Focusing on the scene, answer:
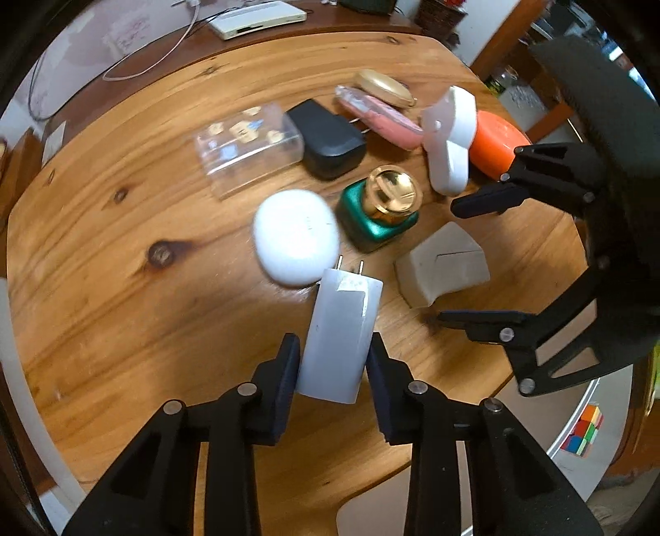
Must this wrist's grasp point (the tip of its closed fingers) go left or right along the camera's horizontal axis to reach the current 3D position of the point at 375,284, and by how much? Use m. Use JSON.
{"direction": "right", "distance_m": 0.020}

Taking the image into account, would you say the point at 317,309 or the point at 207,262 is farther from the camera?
the point at 207,262

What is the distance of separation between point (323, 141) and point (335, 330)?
0.361 feet

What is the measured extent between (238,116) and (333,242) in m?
0.102

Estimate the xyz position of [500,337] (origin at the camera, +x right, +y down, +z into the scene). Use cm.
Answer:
(8.1, 2.9, 9.9)

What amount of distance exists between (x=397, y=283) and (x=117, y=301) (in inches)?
7.32

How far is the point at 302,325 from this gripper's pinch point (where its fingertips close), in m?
0.021

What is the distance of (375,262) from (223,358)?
0.109 m

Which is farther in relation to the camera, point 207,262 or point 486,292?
point 486,292

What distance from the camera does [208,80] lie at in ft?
0.524

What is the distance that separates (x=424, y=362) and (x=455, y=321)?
42mm

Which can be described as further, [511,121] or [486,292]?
[511,121]

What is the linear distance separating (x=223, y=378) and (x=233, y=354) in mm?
16

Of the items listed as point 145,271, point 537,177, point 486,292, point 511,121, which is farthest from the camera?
point 511,121

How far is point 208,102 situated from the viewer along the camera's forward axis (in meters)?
0.156

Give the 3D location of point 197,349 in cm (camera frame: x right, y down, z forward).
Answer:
(-7.8, 4.3, 12.9)

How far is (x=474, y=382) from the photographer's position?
155mm

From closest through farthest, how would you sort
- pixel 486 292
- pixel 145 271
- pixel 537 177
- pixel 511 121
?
1. pixel 537 177
2. pixel 145 271
3. pixel 486 292
4. pixel 511 121

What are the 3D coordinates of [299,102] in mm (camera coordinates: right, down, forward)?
(-26, -140, 168)

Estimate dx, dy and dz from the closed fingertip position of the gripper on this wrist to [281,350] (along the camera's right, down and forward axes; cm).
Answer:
(-2.1, -0.4, -2.9)

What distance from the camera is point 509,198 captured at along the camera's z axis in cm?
12.6

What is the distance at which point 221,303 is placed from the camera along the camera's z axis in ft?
0.447

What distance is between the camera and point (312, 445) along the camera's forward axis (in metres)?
0.131

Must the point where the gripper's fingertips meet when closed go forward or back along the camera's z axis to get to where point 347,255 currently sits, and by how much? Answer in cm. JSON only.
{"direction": "forward", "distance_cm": 2.3}

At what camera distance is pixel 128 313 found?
0.405 feet

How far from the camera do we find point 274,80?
16.9cm

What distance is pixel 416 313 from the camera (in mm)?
155
